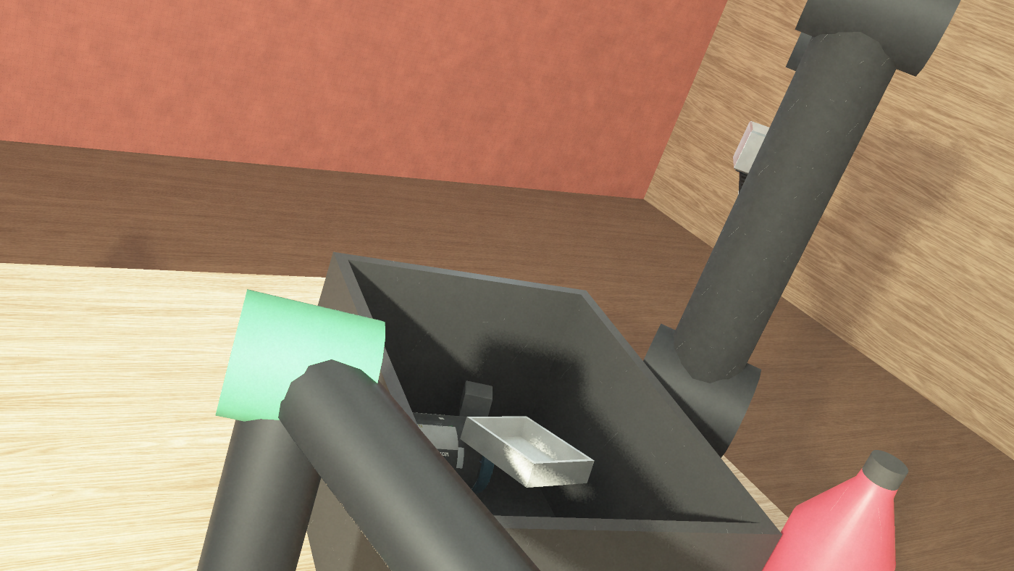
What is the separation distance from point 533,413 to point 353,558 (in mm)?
393

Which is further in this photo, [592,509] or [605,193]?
[605,193]

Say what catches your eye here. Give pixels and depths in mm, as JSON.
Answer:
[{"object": "tray", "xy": [529, 446], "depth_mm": 1027}]

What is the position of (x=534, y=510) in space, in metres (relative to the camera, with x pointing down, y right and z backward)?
(0.250, 0.031, -1.071)

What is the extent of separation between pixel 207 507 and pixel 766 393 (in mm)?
2458

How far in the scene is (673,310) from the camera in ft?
11.356

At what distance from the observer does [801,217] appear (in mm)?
926

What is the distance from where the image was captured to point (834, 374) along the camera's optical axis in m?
3.429

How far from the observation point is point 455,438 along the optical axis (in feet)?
3.277

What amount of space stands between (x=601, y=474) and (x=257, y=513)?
1.814 feet

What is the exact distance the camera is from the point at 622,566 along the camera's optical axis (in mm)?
732

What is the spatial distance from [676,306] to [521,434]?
8.297ft

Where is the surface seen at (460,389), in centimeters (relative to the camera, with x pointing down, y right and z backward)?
(11.8, -5.3, -109.7)

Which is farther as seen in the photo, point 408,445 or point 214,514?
point 214,514

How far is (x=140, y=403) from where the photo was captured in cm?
101.1

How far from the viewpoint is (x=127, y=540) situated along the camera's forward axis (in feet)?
2.754

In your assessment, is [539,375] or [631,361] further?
[539,375]

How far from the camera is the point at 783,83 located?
4012 mm
